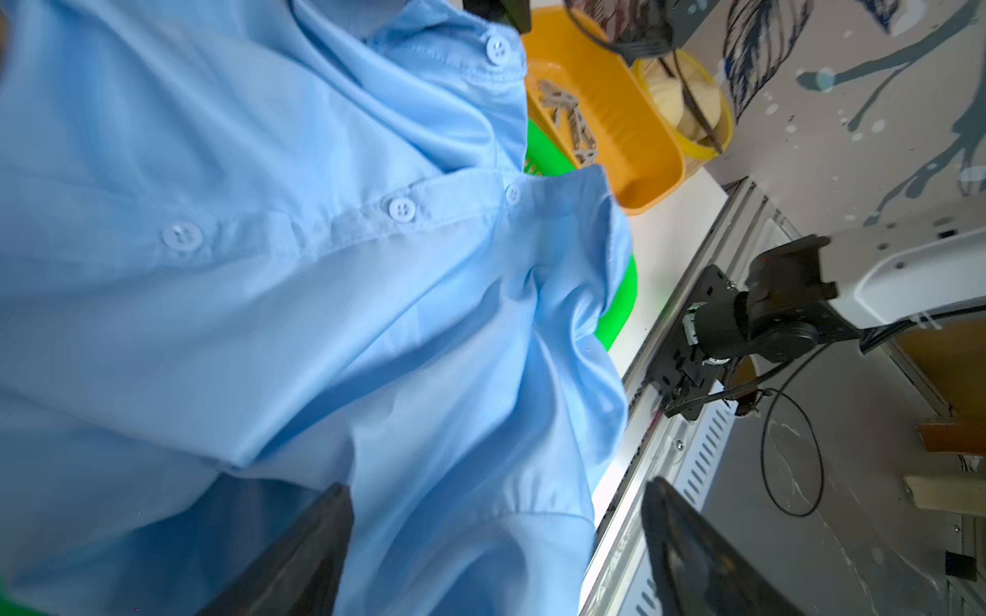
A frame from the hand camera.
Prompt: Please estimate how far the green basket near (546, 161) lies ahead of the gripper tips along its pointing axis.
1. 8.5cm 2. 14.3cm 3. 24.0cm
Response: 3

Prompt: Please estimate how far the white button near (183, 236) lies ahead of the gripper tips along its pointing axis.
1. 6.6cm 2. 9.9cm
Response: 1

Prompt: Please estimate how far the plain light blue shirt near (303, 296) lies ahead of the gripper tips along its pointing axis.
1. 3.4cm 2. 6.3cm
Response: 2

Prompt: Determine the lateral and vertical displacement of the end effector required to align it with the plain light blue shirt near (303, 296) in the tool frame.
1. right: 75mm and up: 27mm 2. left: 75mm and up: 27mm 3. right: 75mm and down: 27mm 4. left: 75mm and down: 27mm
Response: 2

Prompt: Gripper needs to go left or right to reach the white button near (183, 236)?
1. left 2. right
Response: 1

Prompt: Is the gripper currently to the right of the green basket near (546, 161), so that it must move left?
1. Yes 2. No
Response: 2

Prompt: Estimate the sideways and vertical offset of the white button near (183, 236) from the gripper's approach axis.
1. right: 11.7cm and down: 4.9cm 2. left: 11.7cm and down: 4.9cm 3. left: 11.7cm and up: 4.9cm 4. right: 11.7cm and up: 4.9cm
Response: 3

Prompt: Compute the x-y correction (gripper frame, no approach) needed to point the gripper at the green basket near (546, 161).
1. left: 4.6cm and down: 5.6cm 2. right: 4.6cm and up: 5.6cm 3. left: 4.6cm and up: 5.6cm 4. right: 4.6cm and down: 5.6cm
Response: 2

